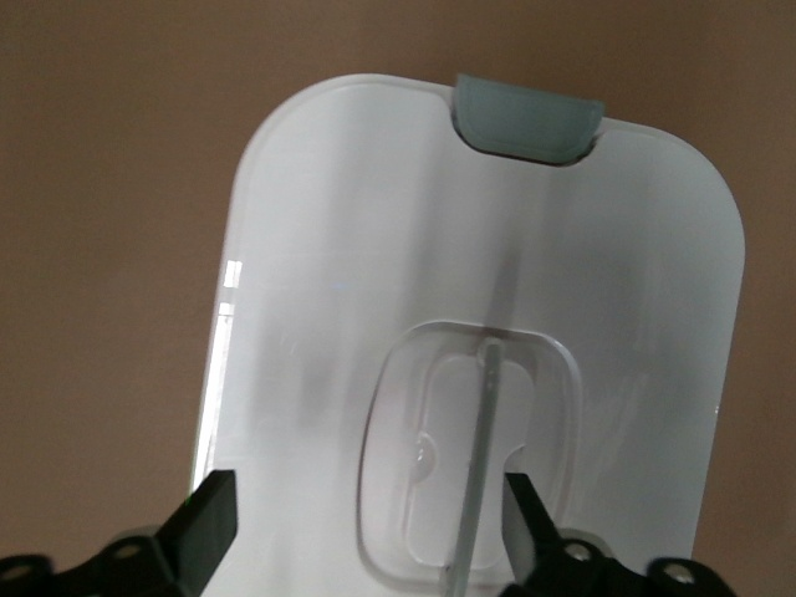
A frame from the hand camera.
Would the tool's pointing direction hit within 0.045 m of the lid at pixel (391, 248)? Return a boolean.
False

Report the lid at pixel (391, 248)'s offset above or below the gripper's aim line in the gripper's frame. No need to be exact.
Up by 8 cm

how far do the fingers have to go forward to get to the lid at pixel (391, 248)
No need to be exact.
5 cm

